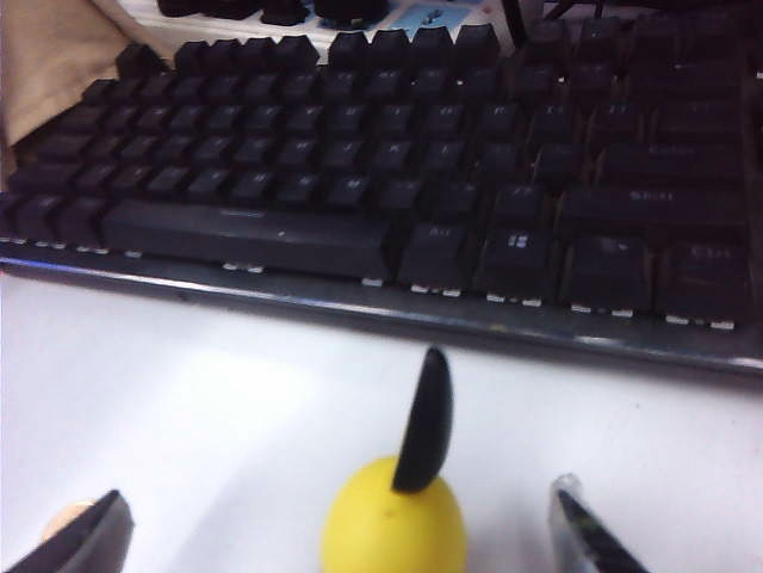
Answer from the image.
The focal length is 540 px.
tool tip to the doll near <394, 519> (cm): 1
